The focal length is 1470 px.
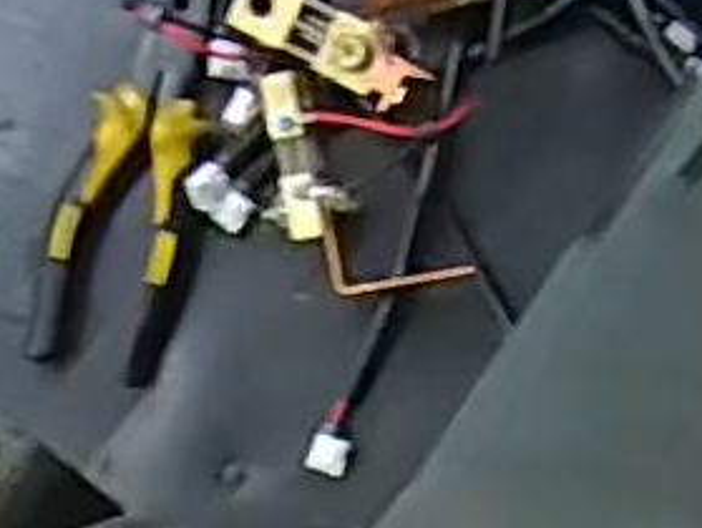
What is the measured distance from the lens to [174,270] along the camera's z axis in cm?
58.1

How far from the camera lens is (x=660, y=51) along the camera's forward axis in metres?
0.579

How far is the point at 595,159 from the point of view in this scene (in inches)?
22.55

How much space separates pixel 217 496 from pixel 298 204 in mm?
118

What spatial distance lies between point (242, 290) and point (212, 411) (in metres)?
0.049

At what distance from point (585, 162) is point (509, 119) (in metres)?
0.037

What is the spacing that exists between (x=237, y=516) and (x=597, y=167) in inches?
7.71

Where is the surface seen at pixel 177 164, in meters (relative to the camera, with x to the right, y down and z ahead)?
(-0.066, -0.038, 0.573)

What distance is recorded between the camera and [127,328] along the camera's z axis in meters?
0.586

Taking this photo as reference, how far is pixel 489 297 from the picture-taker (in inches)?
22.62

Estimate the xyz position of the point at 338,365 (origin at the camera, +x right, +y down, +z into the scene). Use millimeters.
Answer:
(-5, 40, 576)

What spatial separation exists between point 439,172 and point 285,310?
0.081 metres

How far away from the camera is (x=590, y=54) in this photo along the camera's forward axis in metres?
0.585

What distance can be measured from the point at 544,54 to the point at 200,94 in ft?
0.452

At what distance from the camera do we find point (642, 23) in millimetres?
583

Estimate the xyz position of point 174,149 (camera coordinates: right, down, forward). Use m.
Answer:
(-0.067, -0.043, 0.574)

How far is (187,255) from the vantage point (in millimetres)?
584

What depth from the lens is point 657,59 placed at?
22.78 inches
